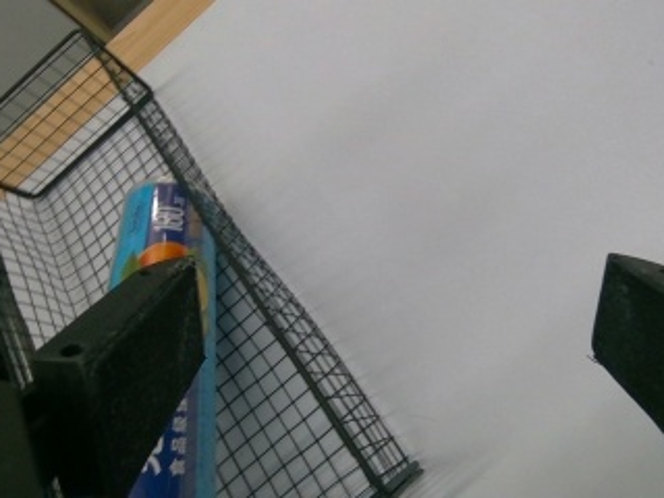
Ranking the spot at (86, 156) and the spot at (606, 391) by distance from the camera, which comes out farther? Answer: the spot at (86, 156)
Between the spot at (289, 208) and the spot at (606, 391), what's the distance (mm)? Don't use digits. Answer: two hundred fifteen millimetres
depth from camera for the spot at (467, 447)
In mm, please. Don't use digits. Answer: two hundred thirty-two millimetres
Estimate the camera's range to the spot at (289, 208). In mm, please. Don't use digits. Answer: three hundred twelve millimetres
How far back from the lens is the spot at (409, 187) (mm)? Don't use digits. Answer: two hundred eighty-four millimetres
